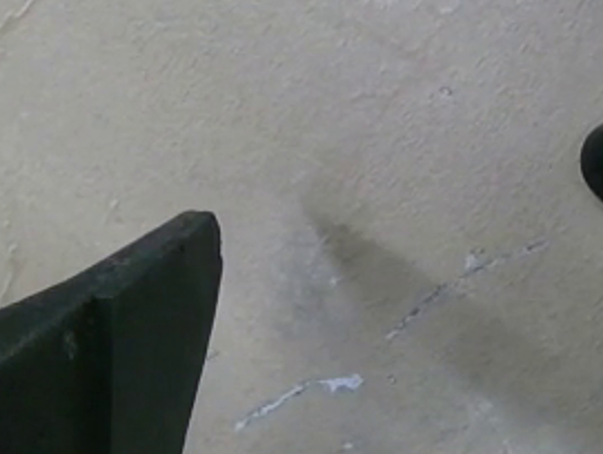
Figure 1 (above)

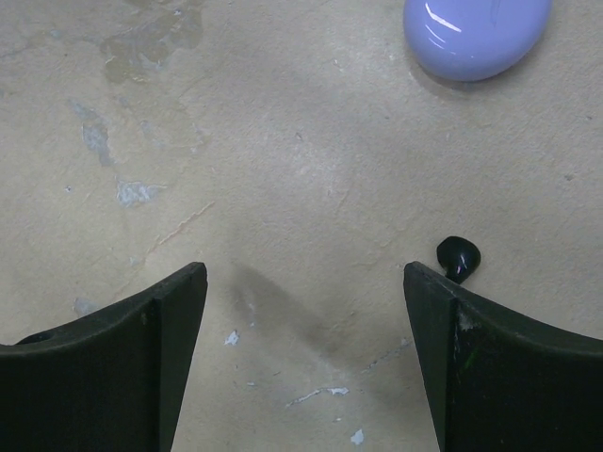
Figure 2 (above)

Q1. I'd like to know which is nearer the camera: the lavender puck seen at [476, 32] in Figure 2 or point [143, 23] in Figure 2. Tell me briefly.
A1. The lavender puck seen at [476, 32] in Figure 2, it seems.

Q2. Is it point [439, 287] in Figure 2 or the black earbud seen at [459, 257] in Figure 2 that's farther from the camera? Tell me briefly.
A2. The black earbud seen at [459, 257] in Figure 2 is farther.

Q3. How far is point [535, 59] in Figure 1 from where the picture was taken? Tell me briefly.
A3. 15.3 centimeters or so.

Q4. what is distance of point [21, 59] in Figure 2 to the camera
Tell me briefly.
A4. 19.9 centimeters, roughly.

